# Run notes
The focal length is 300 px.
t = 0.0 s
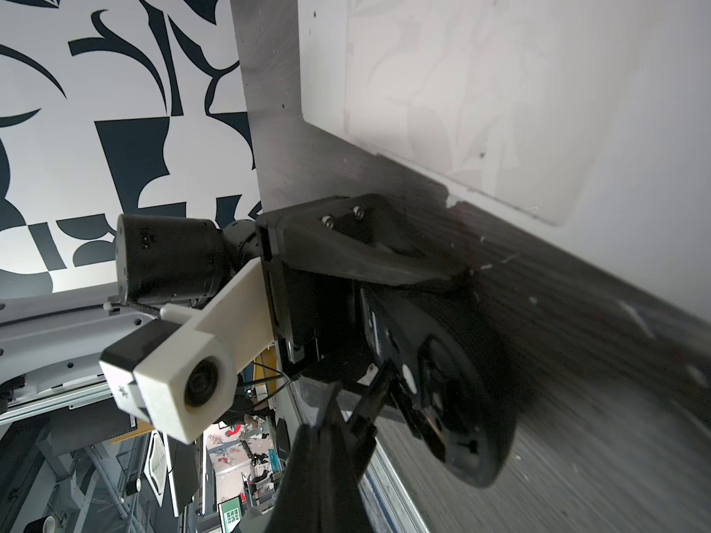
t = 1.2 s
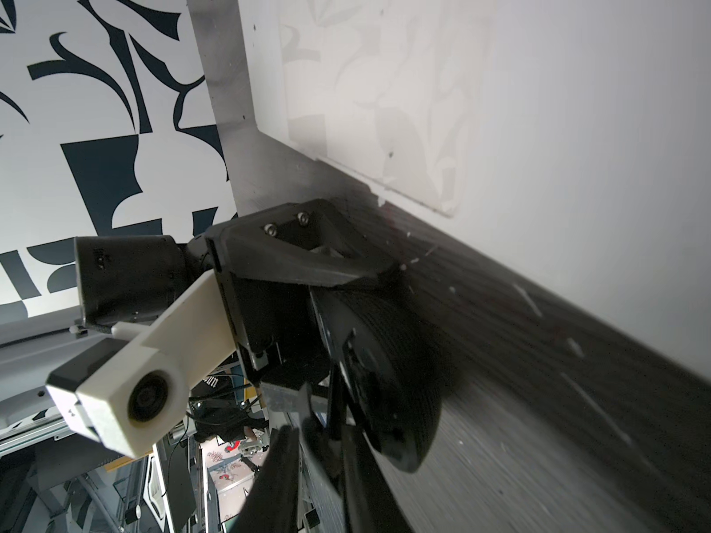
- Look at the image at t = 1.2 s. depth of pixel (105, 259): 171 mm
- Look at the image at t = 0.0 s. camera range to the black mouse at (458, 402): 96 mm
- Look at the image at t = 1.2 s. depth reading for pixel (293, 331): 184 mm
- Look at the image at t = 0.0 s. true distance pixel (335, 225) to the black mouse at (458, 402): 87 mm
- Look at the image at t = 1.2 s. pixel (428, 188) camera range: 91 mm
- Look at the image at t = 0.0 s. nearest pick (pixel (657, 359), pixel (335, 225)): pixel (657, 359)
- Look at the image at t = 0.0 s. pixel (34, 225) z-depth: 527 mm
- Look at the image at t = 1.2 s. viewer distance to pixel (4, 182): 481 mm
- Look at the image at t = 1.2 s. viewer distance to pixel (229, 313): 172 mm
